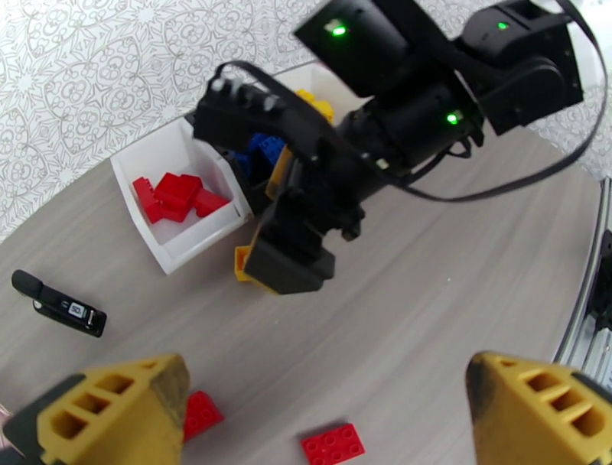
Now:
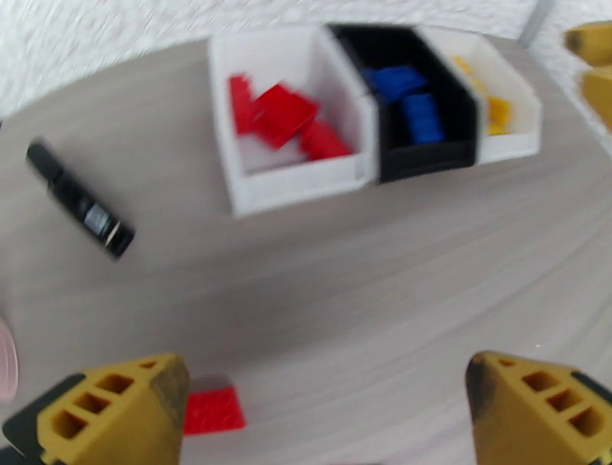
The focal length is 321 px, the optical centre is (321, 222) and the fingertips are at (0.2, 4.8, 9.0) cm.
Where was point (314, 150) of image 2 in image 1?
[203, 210]
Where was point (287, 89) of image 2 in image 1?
[174, 175]
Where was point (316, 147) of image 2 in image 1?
[204, 208]
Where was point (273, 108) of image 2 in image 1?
[167, 192]
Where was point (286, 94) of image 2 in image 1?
[174, 179]
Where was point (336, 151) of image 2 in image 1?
[218, 204]
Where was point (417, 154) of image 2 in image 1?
[274, 181]
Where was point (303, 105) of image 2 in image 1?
[188, 183]
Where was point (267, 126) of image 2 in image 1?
[169, 207]
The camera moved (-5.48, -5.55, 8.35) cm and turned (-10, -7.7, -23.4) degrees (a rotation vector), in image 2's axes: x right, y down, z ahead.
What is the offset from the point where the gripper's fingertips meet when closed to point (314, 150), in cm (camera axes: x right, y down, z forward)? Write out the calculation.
Same point in image 1: (203, 210)
Lens distortion: too large to triangulate
Depth ≈ 28.1 cm
Right of the camera = (x - centre x) × depth / focal length = (314 - 321) × 28.1 / 321 = -0.6 cm
Down from the camera = (y - centre y) × depth / focal length = (150 - 222) × 28.1 / 321 = -6.3 cm
From the fingertips = (right, down, depth) - fingertips = (-0.6, -6.3, 28.1) - (0.2, 4.8, 9.0) = (-0.8, -11.1, 19.1) cm
Between the fingers? no
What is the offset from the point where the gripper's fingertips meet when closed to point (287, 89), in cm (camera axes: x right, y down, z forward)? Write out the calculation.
Same point in image 1: (174, 175)
Lens distortion: too large to triangulate
Depth ≈ 27.8 cm
Right of the camera ≈ -3.2 cm
Down from the camera ≈ -12.4 cm
From the fingertips = (right, down, depth) - fingertips = (-3.2, -12.4, 27.8) - (0.2, 4.8, 9.0) = (-3.4, -17.2, 18.8) cm
Between the fingers? no
